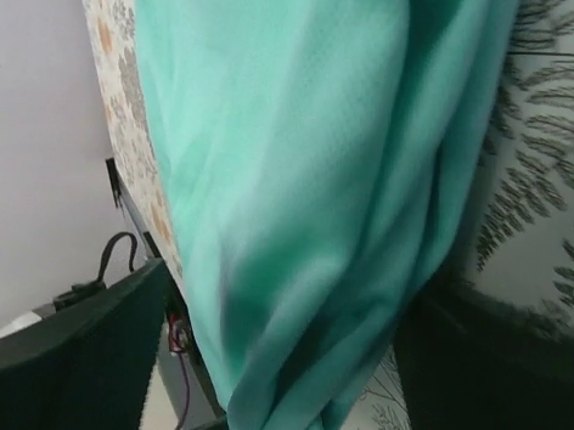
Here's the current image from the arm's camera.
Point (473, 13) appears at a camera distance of 7.7 centimeters.
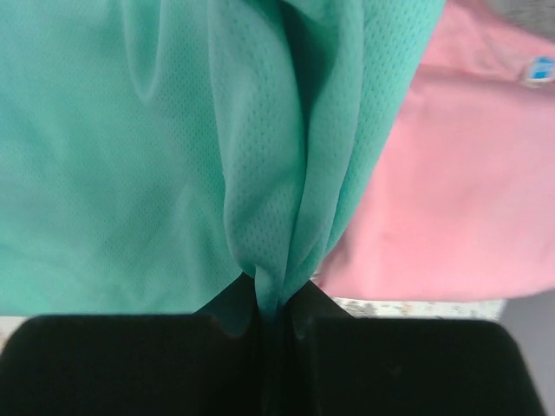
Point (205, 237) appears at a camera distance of 16.0 centimeters.
